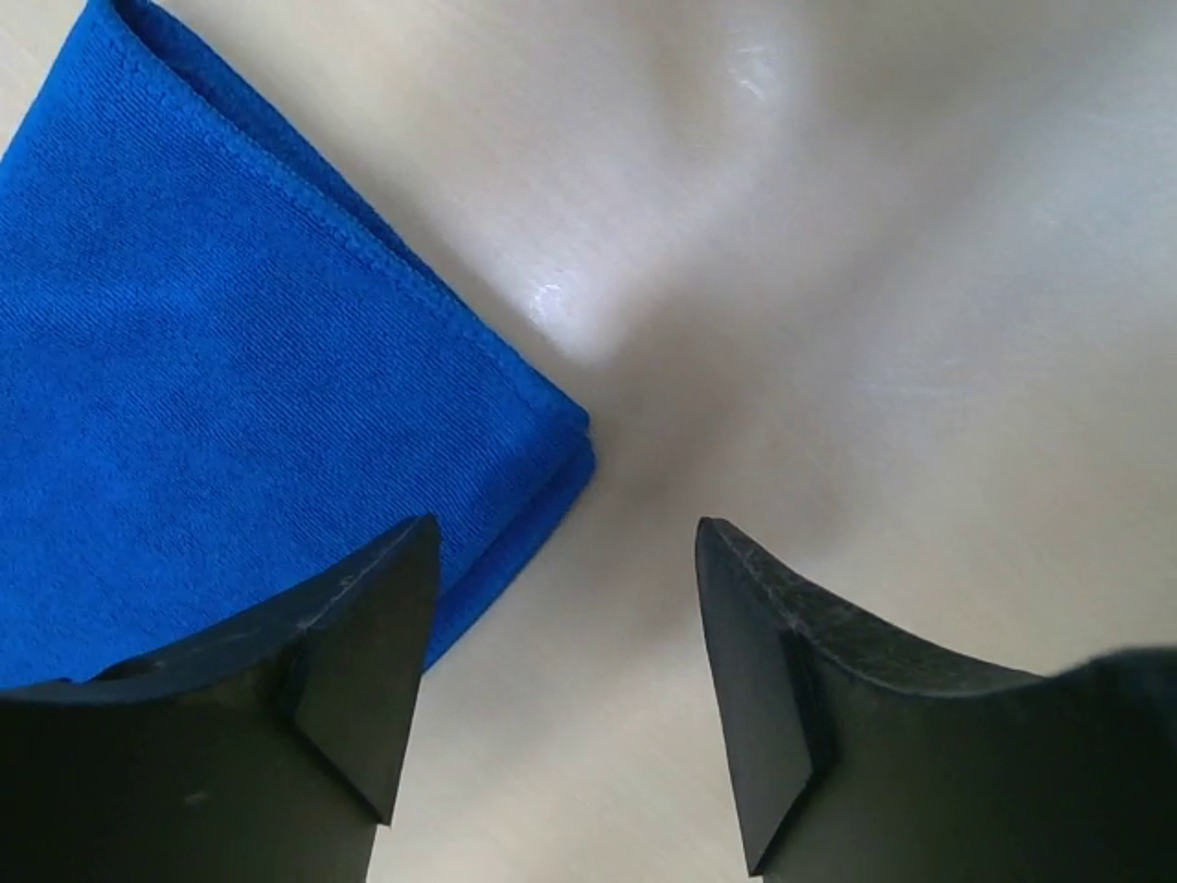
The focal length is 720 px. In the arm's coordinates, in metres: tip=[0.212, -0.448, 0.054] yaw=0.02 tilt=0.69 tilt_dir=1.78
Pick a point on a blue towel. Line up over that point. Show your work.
Blue towel: at (223, 348)
Spot straight below the gripper: (590, 490)
Error right in the image ≈ -0.090 m
Error up in the image ≈ 0.036 m
Image right, in the arm's axes = (cos(yaw), sin(yaw)) = (cos(0.02), sin(0.02)) = (1.000, 0.020)
Image up, in the arm's axes = (-sin(yaw), cos(yaw)) = (-0.020, 1.000)
Move = error right · image right + error up · image up = -0.090 · (1.000, 0.020) + 0.036 · (-0.020, 1.000) = (-0.091, 0.034) m
Target = tip + move = (0.212, -0.448) + (-0.091, 0.034) = (0.121, -0.414) m
Distance to move = √((-0.091)² + 0.034²) = 0.097 m
Lined up before the move (within 0.02 m)? 0.097 ≥ 0.02, so no
